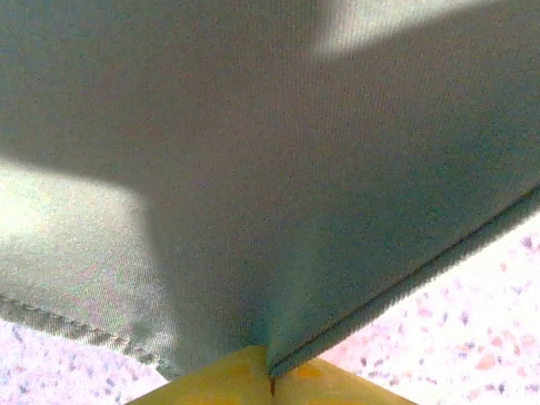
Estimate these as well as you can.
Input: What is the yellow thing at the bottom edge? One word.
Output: Gripper
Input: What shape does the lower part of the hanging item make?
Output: It narrows downward into a V shape.
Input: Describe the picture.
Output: A greyish fabric with stitched hems is pinched between yellow gripper fingers above a pale speckled surface, with strong light and shadow across it.
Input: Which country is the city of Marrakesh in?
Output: Morocco
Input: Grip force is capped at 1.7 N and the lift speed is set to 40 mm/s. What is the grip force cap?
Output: 1.7 N
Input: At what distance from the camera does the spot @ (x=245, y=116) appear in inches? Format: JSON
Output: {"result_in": 3.6}
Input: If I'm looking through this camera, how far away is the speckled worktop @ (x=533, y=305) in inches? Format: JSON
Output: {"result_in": 3.7}
